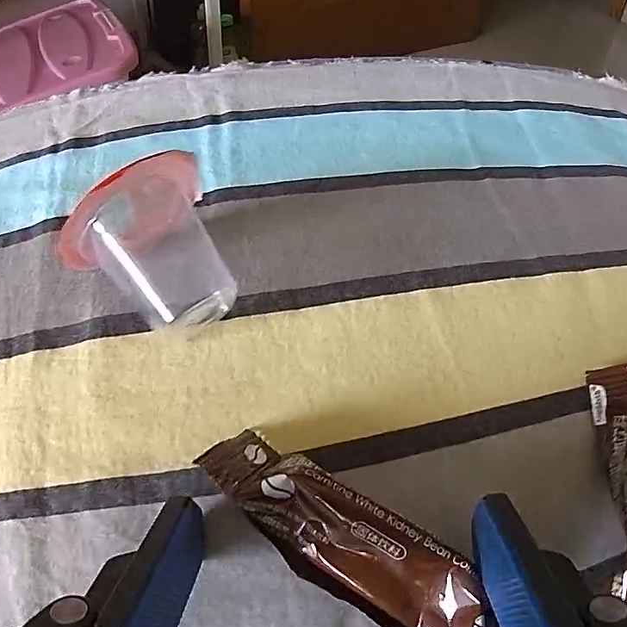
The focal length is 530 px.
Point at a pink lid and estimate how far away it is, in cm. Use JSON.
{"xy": [175, 166], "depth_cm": 13.6}
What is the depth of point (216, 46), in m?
0.812
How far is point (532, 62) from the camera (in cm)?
134.1
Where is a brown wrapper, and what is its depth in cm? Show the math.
Pixel: (333, 536)
Edge pixels: (327, 591), (381, 505)
Size in pixels = √((381 - 327)² + (591 - 505)²) = 102 px
Real size ≈ 2.3 cm
Distance from the camera = focal length · real size / size in pixels = 530 · 2.3 / 102 = 12.0 cm
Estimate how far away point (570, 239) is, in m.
0.186
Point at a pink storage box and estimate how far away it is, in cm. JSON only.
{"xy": [75, 46], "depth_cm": 60.4}
